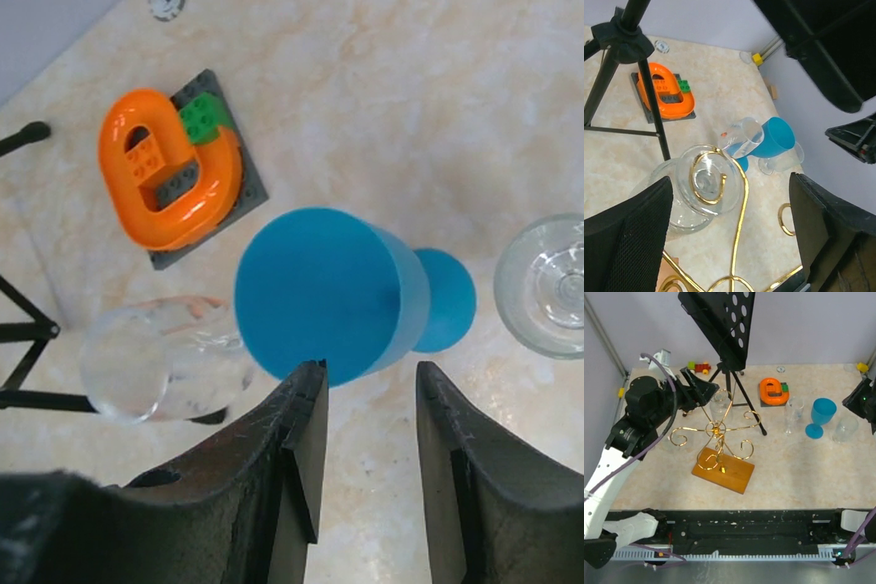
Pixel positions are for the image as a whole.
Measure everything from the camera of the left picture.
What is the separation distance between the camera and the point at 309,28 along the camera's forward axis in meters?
0.433

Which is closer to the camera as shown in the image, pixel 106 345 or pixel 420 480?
pixel 106 345

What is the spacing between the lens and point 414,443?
38.5 cm

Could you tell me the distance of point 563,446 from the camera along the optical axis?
331 millimetres

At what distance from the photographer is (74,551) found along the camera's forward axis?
3.5 centimetres

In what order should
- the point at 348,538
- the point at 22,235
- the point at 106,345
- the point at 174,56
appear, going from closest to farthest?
the point at 106,345 < the point at 348,538 < the point at 174,56 < the point at 22,235

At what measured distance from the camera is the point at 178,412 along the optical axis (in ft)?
0.947

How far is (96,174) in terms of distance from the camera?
55.4 cm

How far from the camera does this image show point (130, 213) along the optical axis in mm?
491

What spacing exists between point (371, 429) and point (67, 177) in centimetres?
39.5

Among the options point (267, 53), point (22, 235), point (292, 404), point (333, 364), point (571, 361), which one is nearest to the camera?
point (292, 404)

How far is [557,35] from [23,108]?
0.528 meters

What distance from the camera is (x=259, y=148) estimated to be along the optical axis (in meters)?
0.456

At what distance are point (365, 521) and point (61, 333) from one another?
0.356 metres

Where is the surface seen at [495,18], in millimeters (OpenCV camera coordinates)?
(141, -190, 356)

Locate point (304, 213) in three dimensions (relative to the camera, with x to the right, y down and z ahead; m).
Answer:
(0.006, -0.035, 0.245)

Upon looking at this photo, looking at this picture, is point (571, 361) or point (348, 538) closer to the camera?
point (571, 361)

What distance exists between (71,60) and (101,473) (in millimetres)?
405

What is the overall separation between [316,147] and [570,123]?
0.191 metres

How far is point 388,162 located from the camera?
0.397 m

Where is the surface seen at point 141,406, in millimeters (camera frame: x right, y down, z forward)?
(-72, 56, 277)

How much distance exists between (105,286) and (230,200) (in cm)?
17.5

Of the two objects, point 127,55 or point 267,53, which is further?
point 127,55
